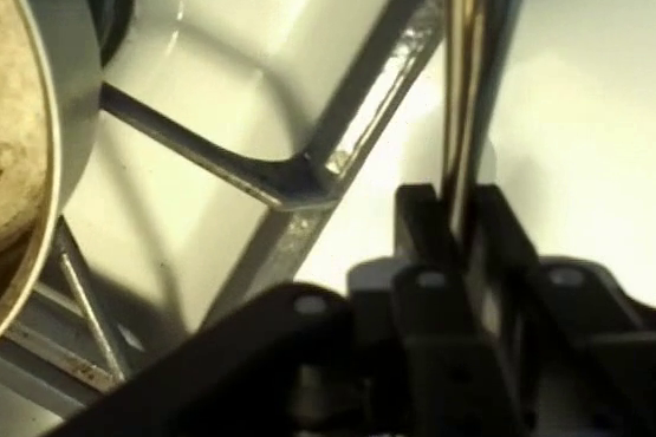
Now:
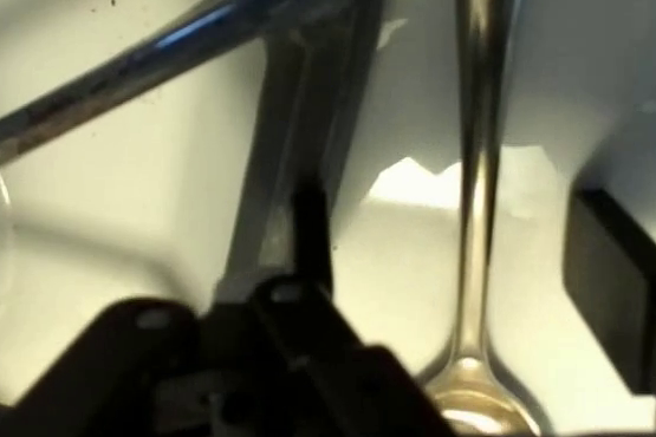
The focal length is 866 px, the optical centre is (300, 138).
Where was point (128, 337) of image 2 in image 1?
on the gripper
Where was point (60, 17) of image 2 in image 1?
out of view
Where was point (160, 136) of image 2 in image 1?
out of view
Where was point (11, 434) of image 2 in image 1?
on the gripper
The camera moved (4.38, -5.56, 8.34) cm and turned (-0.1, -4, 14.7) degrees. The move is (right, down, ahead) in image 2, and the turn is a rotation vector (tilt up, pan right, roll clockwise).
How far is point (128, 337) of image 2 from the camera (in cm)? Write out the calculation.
In image 1: it moves with the camera, so can't triangulate
Depth: about 11.1 cm
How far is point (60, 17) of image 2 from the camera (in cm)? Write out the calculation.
In image 1: out of view, so can't triangulate
Depth: about 20.1 cm
